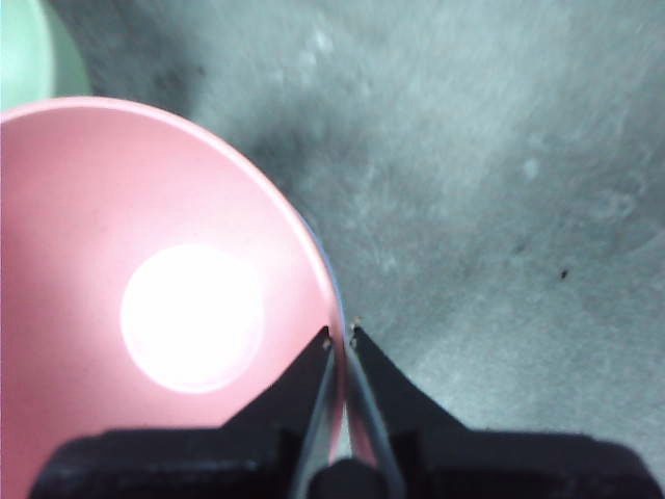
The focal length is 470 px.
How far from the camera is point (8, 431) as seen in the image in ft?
0.497

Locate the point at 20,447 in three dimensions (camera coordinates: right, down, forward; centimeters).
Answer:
(-10.4, 6.5, 15.1)

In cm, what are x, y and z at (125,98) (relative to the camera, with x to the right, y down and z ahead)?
(-11.7, -8.1, 25.6)

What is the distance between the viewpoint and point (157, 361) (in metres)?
0.193

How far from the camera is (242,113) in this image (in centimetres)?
25.1

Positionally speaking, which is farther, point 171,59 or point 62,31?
point 171,59

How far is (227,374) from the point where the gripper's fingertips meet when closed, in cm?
7.9

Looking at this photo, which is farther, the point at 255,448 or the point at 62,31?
the point at 62,31

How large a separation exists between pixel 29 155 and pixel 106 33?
0.154 metres

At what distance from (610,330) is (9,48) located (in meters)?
0.336

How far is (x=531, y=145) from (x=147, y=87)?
20.6cm

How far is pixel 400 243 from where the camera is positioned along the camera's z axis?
242 millimetres

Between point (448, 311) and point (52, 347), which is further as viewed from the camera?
point (448, 311)

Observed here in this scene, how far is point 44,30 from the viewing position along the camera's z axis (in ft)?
0.604

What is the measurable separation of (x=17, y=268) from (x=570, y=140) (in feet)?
0.813

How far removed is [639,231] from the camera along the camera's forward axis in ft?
0.765

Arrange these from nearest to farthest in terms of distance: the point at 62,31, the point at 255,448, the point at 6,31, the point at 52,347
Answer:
1. the point at 255,448
2. the point at 52,347
3. the point at 62,31
4. the point at 6,31

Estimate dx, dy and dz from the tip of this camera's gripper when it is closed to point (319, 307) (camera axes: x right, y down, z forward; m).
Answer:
(-0.007, -0.007, 0.017)

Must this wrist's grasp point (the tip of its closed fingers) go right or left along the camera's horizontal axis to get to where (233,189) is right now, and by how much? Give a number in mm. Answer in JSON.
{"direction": "left", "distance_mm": 36}

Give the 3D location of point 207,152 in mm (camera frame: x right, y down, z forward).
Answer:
(-39, -28, 138)

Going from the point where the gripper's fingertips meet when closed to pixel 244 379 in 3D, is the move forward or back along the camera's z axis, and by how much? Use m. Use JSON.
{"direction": "forward", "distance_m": 0.054}

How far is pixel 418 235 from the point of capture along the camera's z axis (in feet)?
0.791

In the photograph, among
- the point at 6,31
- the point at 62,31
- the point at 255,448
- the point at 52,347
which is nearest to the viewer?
the point at 255,448

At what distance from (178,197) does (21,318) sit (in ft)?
0.228

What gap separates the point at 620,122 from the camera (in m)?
0.236

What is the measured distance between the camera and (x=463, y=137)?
9.52 inches

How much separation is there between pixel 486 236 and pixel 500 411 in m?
0.087
